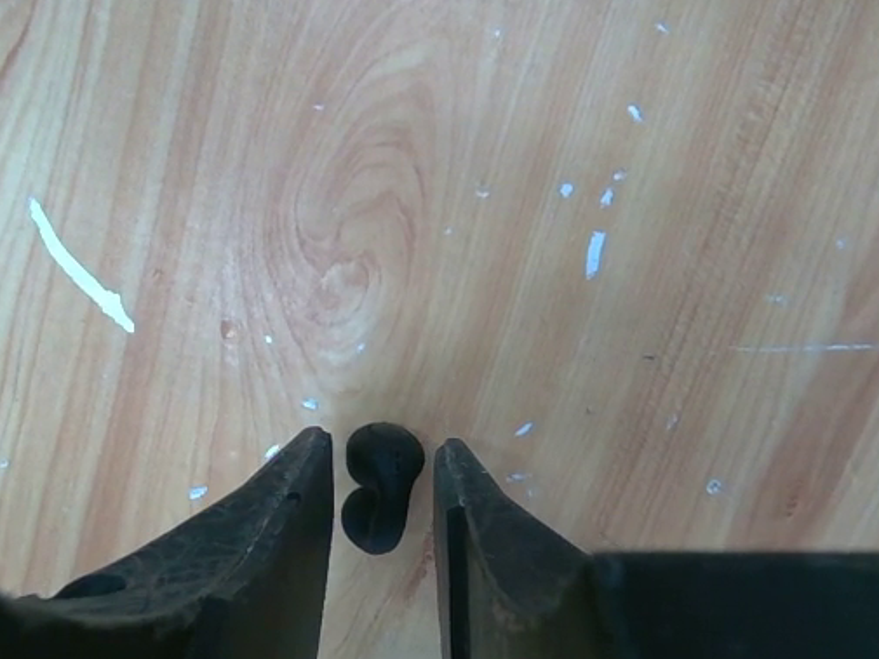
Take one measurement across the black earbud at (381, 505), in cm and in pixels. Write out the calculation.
True size ≈ 3.0 cm
Edges: (377, 554), (388, 422)
Apparent size = √((388 - 377)² + (554 - 422)²) = 132 px
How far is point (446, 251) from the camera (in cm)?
14.7
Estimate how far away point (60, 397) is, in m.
0.166
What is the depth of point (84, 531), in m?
0.175
